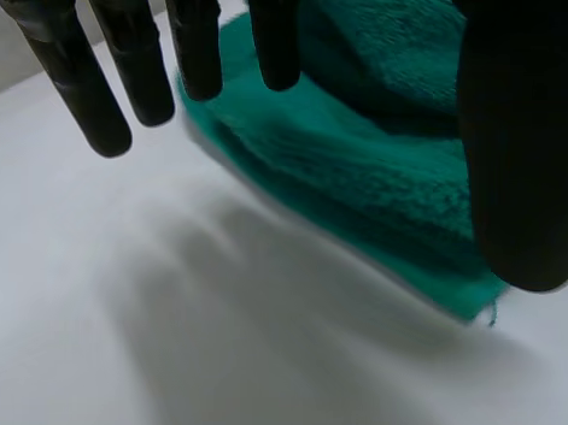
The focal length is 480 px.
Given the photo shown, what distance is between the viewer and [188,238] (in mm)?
220

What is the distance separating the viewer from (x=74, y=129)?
0.385m

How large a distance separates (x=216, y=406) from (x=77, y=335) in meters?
0.073

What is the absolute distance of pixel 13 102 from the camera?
1.766 feet

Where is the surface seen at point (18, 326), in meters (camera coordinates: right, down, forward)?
(-0.115, 0.050, 0.202)

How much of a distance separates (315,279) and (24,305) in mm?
135

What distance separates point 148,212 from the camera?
24.6cm

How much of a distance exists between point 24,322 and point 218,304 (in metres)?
0.091

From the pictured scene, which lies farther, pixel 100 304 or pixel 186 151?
pixel 186 151

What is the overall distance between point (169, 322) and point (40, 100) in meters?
0.415

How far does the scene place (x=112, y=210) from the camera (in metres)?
0.258

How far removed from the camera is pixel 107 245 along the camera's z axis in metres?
0.232

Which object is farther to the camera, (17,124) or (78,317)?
(17,124)

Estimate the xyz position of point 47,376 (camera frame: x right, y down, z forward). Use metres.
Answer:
(-0.090, 0.062, 0.176)

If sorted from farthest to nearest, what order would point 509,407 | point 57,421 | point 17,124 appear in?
point 17,124, point 57,421, point 509,407

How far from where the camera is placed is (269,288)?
0.186 m

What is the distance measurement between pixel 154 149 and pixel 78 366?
161 mm

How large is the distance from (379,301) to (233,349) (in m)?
0.055

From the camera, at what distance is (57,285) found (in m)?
0.218

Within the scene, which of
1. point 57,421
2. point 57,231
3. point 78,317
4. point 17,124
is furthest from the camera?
point 17,124

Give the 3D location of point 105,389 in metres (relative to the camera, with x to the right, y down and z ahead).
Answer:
(-0.063, 0.063, 0.165)

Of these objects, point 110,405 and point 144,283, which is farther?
point 144,283

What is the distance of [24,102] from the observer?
0.518 meters
